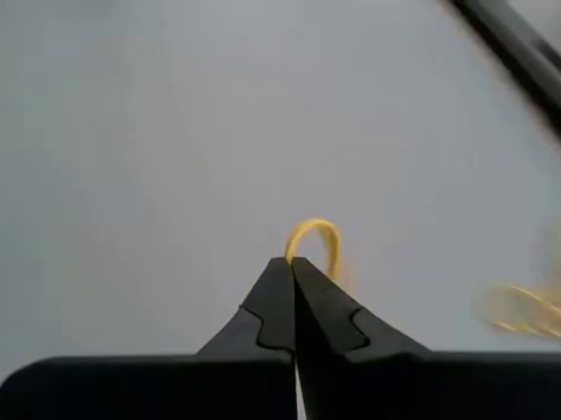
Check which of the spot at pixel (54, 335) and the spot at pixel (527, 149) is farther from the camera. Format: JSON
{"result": "spot at pixel (527, 149)"}
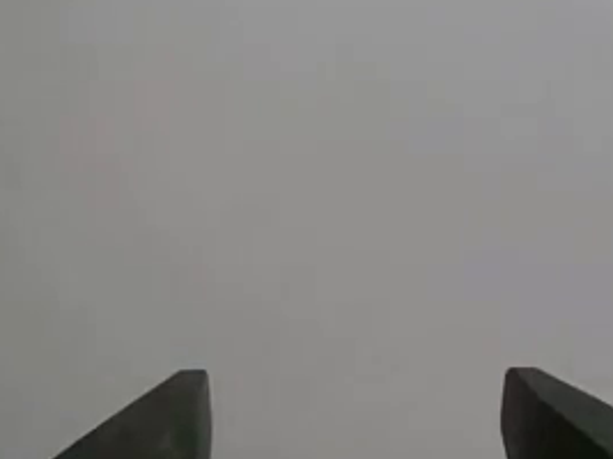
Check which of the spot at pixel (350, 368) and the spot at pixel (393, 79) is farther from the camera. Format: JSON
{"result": "spot at pixel (393, 79)"}
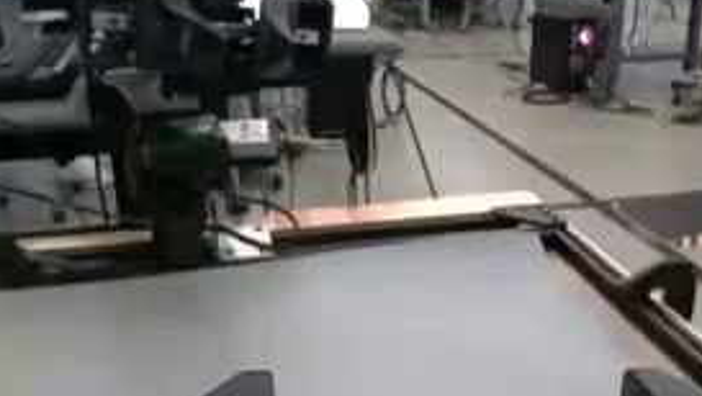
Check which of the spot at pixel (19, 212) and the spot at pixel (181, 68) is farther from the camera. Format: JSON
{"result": "spot at pixel (19, 212)"}
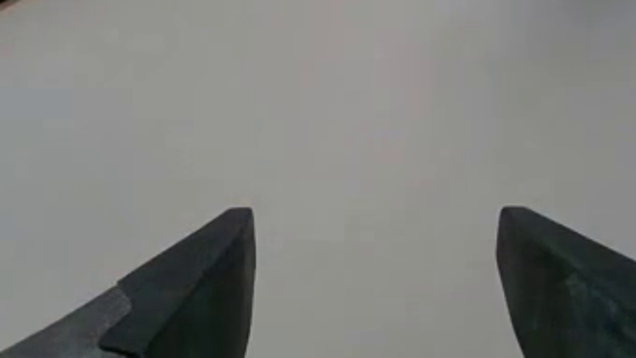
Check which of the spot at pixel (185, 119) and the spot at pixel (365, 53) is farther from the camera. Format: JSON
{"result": "spot at pixel (365, 53)"}
